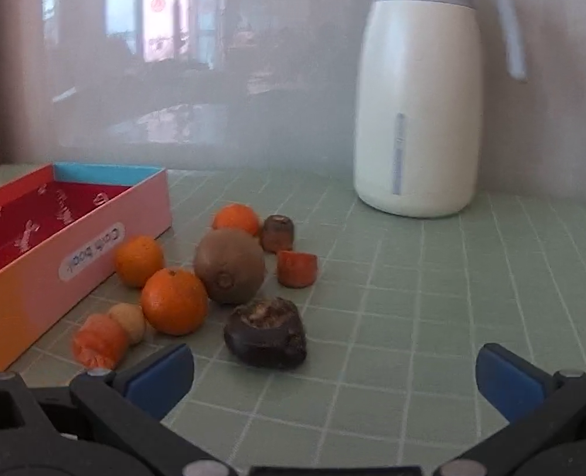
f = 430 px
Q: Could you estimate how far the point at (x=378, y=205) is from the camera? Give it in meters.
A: 0.42
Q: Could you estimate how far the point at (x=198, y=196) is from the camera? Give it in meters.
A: 0.49
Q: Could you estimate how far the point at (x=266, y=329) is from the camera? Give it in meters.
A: 0.22
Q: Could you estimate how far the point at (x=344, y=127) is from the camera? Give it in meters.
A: 0.53
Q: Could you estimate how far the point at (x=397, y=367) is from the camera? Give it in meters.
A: 0.23
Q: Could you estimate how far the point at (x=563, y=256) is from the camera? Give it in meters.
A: 0.33
